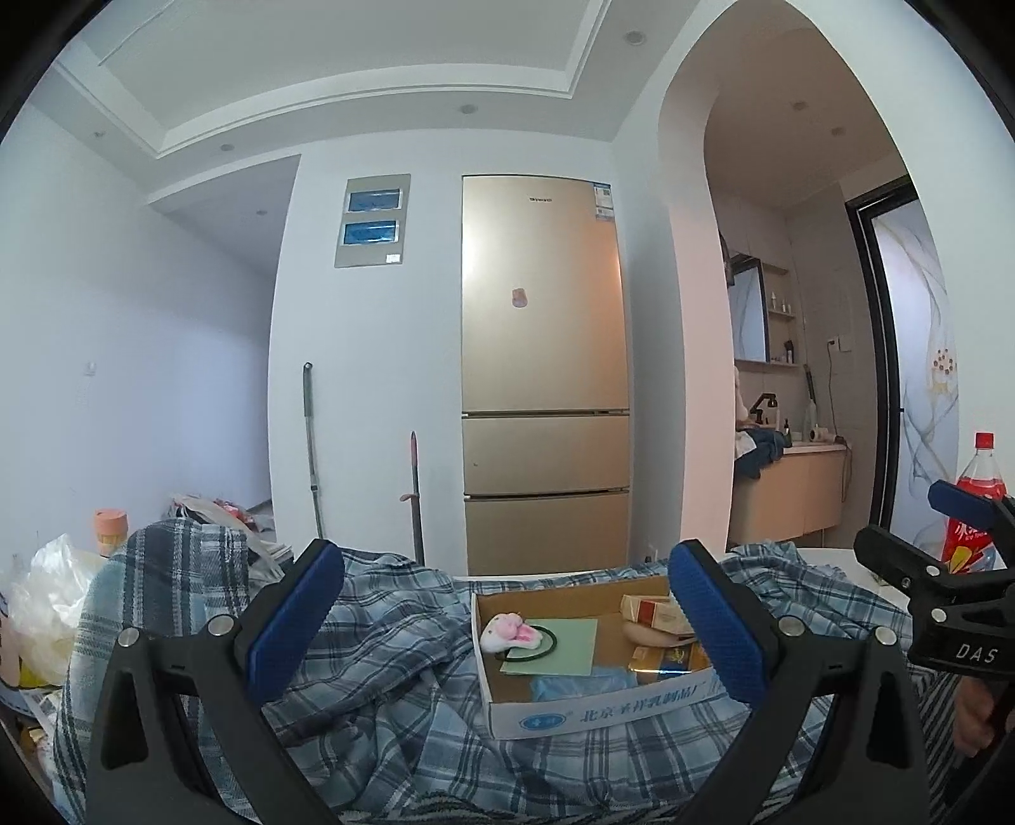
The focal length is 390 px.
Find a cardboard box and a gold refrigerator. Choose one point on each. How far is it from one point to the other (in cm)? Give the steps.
Cardboard box: at (512, 717), depth ≈ 20.5 cm
Gold refrigerator: at (544, 348), depth ≈ 116.5 cm
Gap in the image plane ≈ 44.6 cm
Depth gap = 116.5 − 20.5 = 96.0 cm
Distance = √(gap in the image plane² + depth gap²) = √(44.6² + 96.0²) = 105.9 cm
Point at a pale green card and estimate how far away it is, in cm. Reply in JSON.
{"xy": [572, 654], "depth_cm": 27.4}
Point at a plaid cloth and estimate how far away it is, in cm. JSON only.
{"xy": [379, 717], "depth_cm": 20.8}
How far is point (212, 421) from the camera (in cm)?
256.4
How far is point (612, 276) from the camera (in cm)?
118.0
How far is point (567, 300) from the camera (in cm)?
116.7
